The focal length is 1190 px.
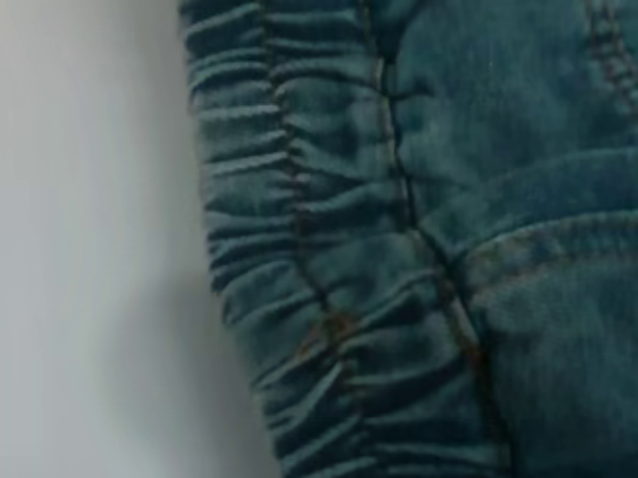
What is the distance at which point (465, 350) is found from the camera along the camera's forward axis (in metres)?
0.24

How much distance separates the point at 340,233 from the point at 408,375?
0.121ft

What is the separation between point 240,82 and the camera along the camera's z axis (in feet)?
0.89

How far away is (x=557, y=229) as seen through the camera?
0.816ft

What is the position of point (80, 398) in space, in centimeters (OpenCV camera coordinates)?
(-5.0, 3.4, 24.7)

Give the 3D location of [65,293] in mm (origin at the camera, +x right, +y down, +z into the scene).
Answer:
(-55, 12, 258)

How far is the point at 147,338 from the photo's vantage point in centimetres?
25.4

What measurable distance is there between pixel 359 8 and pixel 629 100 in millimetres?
65

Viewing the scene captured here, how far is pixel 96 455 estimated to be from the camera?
0.794 feet

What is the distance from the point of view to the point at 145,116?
0.28 metres

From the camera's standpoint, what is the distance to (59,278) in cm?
25.9

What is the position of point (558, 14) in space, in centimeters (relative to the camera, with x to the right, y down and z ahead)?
(5.6, -5.2, 28.7)

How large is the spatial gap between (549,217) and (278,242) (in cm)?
5.7

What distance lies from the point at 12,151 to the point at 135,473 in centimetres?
8.1

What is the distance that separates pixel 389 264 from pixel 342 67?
5.1 centimetres

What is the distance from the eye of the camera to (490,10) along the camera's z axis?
0.932 ft

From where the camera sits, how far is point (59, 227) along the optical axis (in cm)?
26.4

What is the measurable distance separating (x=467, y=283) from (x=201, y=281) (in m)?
0.06
